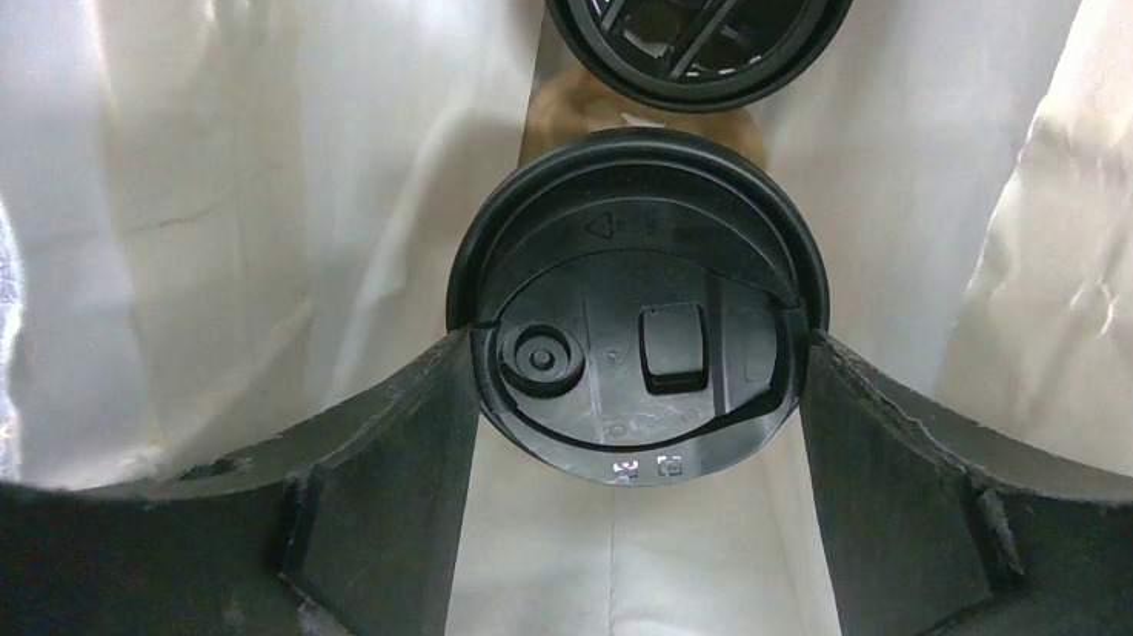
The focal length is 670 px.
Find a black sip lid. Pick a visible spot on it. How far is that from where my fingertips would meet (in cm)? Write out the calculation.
Where the fingertips would meet: at (641, 344), depth ~ 15.0 cm
Black sip lid: at (640, 283), depth ~ 13.8 cm
Forward = object depth - fingertip depth = 13.8 - 15.0 = -1.2 cm
Right of the fingertips ~ 0.0 cm
Down from the fingertips ~ -1.4 cm
Distance = sqrt(forward**2 + right**2 + down**2) = sqrt((-1.2)**2 + 0.0**2 + (-1.4)**2) = 1.8 cm
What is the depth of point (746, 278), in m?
0.138
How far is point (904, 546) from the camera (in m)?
0.088
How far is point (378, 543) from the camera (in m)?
0.089
